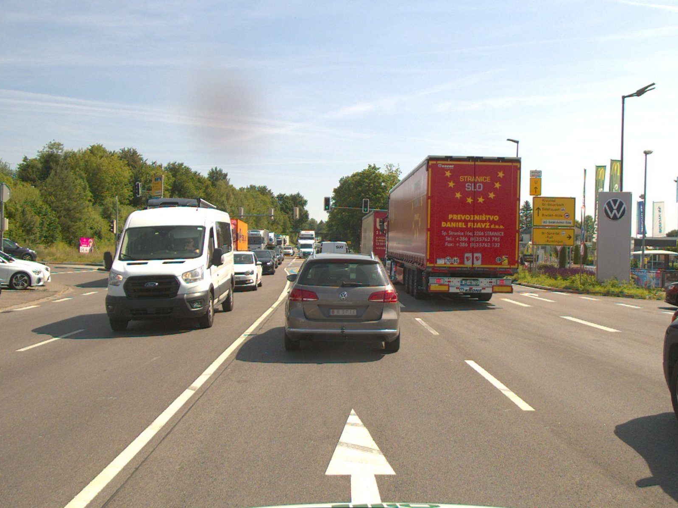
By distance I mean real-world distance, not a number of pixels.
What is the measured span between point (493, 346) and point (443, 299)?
10188mm

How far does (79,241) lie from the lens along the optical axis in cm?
7164

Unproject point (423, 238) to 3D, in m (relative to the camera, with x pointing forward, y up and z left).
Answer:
(19.38, 0.43, -2.41)

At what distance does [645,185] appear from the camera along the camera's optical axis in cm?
4107

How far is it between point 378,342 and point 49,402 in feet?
14.0

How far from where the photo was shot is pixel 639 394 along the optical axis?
286 inches

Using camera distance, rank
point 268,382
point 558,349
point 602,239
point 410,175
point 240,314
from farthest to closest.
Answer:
point 602,239 > point 410,175 > point 240,314 > point 558,349 > point 268,382

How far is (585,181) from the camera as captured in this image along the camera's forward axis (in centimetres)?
5985

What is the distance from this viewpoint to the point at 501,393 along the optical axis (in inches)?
290

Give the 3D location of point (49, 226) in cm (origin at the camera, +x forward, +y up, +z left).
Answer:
(6239, 242, 2623)

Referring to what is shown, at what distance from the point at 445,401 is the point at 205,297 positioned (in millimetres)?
7987

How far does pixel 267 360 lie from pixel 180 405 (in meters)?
2.88

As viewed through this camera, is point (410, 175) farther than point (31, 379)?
Yes

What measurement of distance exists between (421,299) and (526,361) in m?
11.8

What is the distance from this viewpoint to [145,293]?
45.1 ft

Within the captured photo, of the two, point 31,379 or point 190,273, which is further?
point 190,273

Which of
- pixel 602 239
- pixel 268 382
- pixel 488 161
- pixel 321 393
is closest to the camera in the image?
pixel 321 393

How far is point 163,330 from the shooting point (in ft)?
44.3

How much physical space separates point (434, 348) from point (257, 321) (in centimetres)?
496

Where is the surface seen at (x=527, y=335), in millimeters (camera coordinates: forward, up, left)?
(12440, -1413, -3436)

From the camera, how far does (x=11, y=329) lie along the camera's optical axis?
14.4 metres

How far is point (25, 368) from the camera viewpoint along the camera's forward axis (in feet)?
30.6

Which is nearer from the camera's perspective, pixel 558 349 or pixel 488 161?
pixel 558 349
